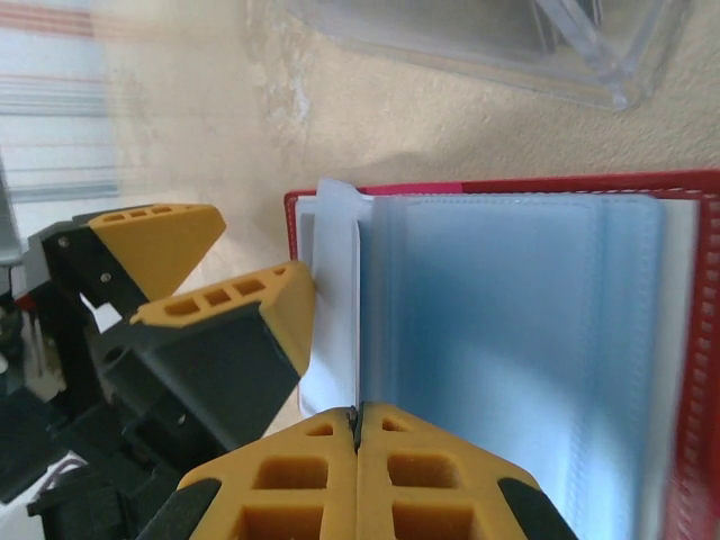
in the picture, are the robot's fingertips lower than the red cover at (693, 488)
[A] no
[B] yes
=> A
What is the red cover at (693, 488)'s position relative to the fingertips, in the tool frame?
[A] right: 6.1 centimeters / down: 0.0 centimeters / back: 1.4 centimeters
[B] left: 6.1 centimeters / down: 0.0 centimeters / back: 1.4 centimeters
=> A
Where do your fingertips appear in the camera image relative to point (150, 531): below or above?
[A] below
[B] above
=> B
